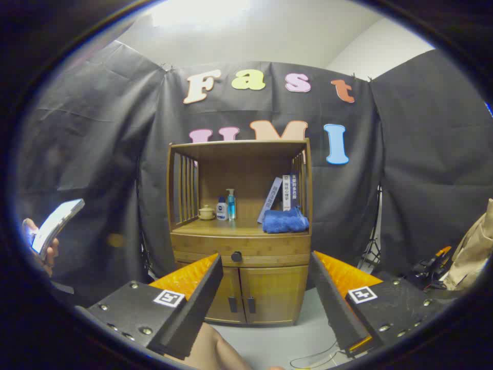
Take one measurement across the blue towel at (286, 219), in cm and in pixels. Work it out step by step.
Actual span: about 16.2 cm
Endpoints: (263, 221), (307, 219)
Apparent span = sqrt((307 - 263)^2 + (221 - 219)^2) = 44 px
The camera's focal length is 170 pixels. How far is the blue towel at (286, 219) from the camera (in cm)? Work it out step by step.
Distance from the camera = focal length * actual span / apparent span = 170 * 16.2 / 44 = 62.6 cm
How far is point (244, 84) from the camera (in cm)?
89.6
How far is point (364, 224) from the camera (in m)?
1.05
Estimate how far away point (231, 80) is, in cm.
88.4
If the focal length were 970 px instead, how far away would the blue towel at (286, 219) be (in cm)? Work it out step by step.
Distance from the camera = focal length * actual span / apparent span = 970 * 16.2 / 44 = 357.1 cm
